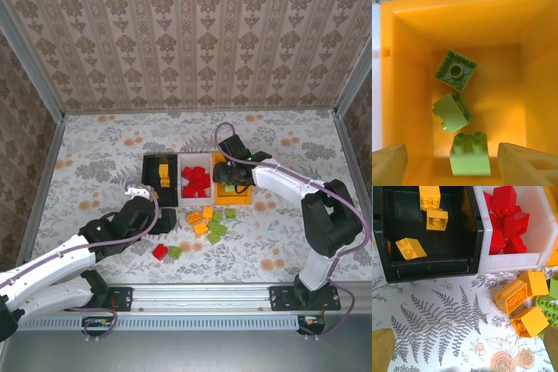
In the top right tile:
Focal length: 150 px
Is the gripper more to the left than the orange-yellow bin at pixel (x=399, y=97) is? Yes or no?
No.
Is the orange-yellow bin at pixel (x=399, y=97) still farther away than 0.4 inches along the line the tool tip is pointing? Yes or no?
Yes.
